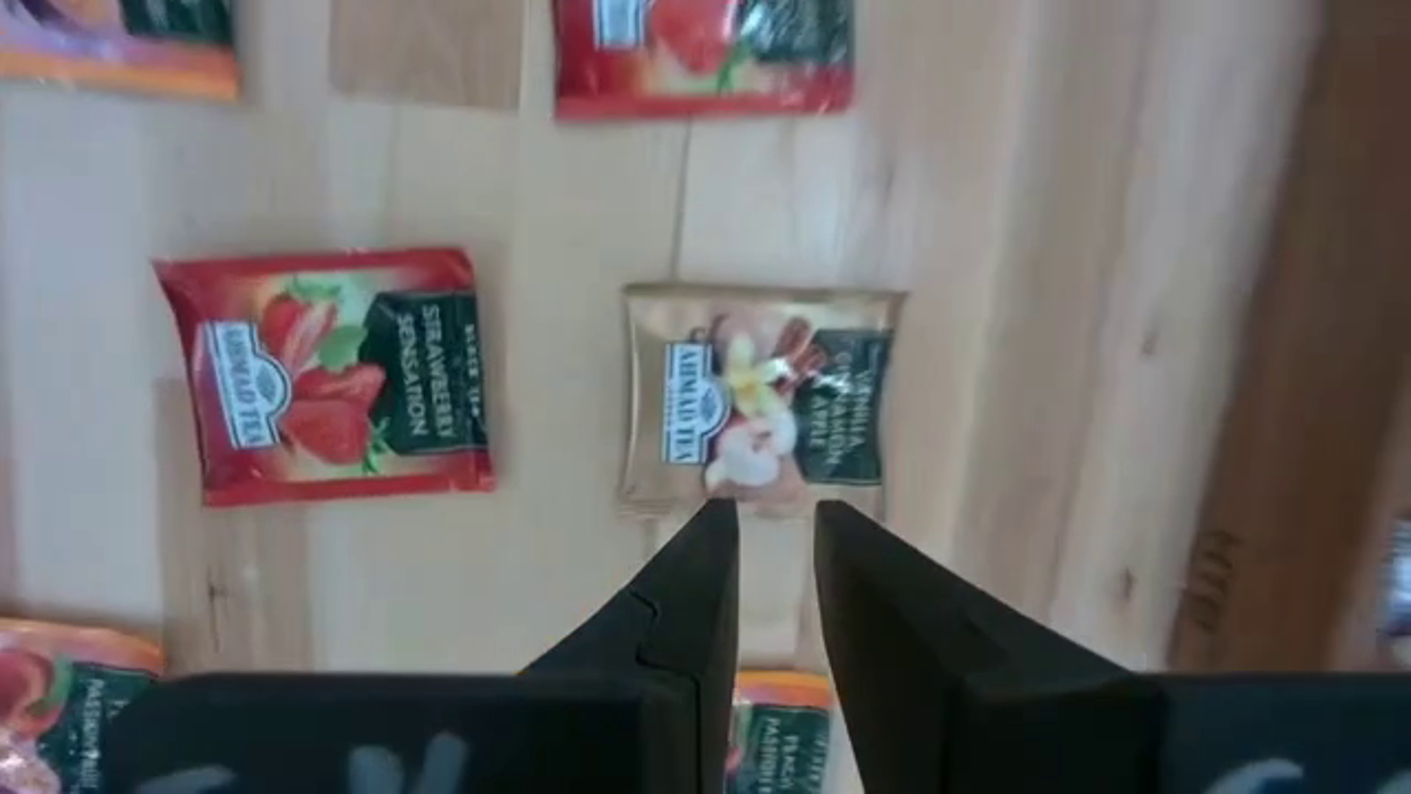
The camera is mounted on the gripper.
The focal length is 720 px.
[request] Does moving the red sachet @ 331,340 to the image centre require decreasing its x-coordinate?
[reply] No.
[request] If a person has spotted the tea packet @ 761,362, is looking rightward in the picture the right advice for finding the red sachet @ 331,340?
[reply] No.
